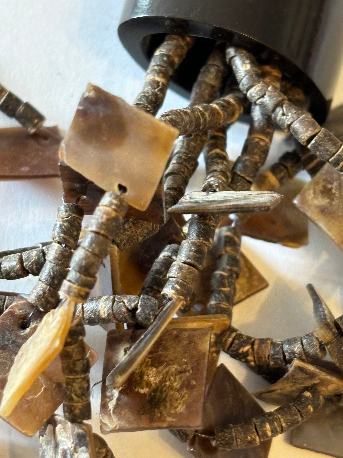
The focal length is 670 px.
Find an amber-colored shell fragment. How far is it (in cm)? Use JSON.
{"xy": [118, 145], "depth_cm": 12.4}
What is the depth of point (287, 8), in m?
0.152
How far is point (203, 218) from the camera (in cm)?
14.4
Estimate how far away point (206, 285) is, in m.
0.164
